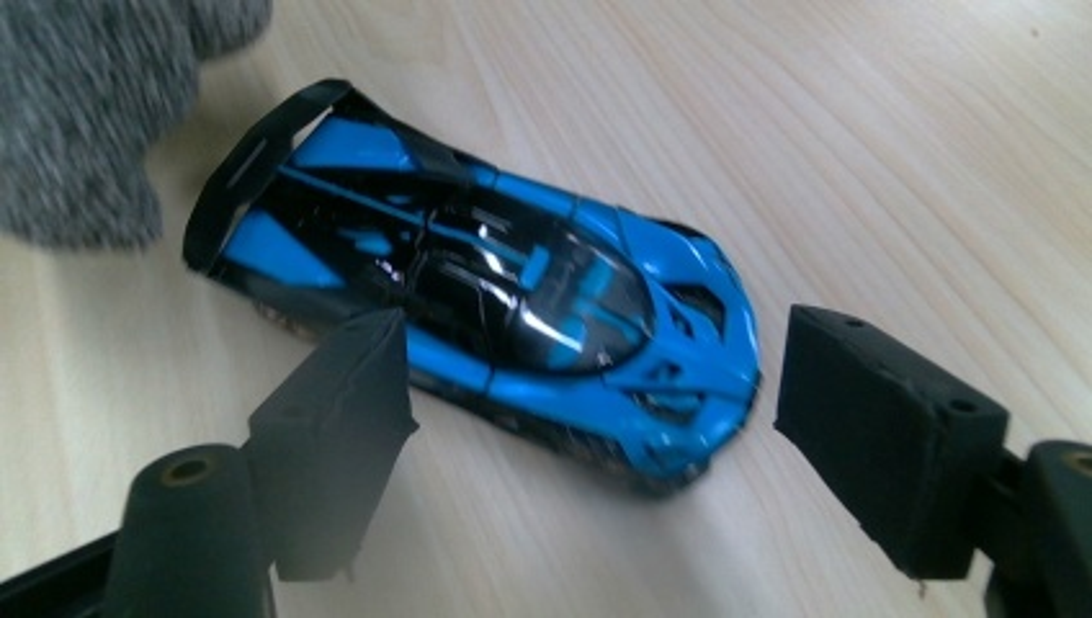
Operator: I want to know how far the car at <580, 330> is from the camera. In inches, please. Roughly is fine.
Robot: 5in
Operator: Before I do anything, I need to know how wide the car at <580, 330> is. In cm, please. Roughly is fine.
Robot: 6cm
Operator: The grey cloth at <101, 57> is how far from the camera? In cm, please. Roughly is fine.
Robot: 12cm
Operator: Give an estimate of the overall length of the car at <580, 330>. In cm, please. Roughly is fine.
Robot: 15cm
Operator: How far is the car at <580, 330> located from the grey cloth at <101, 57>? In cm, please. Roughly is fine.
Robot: 12cm
